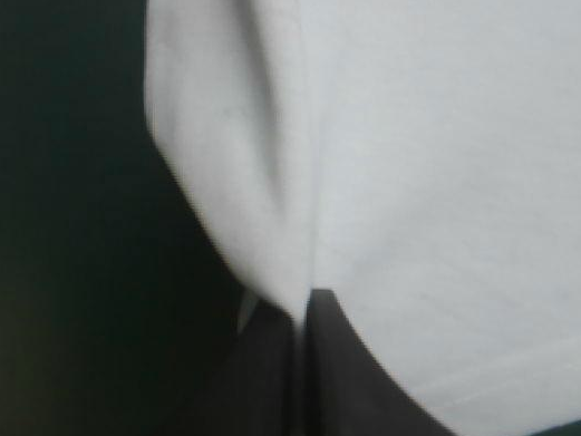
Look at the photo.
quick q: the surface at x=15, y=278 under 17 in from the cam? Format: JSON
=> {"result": true}
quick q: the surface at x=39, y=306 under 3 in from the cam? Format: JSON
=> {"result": false}
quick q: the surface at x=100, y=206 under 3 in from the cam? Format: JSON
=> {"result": false}
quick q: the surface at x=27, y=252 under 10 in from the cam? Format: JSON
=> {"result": true}
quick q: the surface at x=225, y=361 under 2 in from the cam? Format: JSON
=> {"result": false}
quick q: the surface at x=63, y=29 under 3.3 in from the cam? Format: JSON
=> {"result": false}
